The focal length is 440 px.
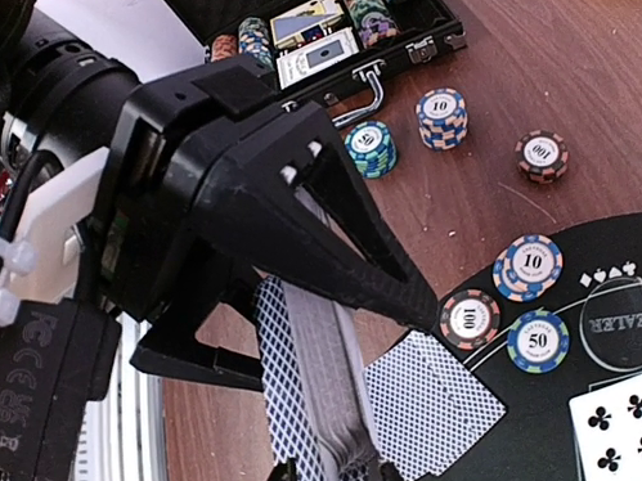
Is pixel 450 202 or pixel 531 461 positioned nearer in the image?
pixel 531 461

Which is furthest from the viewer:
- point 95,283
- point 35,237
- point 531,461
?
point 531,461

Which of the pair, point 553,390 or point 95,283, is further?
point 553,390

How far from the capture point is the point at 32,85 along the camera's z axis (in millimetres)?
114

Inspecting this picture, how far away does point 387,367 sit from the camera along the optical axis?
0.944 ft

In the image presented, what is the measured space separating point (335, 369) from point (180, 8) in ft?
1.853

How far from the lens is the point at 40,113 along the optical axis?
11.3 centimetres

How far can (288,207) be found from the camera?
103 millimetres

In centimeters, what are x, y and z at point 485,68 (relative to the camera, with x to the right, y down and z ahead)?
(15.1, -15.9, 36.2)

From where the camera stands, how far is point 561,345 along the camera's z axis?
9.30 inches

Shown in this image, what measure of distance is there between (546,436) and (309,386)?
0.204m

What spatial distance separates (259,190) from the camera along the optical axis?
96 mm

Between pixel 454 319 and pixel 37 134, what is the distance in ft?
0.836

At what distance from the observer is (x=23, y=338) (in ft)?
0.236

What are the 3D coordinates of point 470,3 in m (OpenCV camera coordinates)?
(0.161, -0.259, 0.409)

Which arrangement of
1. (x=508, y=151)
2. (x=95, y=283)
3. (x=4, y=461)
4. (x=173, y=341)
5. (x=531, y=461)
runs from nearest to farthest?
(x=4, y=461)
(x=95, y=283)
(x=173, y=341)
(x=531, y=461)
(x=508, y=151)

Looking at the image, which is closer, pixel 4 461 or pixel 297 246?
pixel 4 461

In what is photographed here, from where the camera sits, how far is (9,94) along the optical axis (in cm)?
10.8

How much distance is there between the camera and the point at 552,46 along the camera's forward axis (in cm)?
33.8

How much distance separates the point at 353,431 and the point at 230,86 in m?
0.094

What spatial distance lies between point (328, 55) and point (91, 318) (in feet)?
1.329

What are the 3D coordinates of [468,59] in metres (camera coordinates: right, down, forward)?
(0.140, -0.173, 0.376)

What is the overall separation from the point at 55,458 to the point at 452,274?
10.87 inches
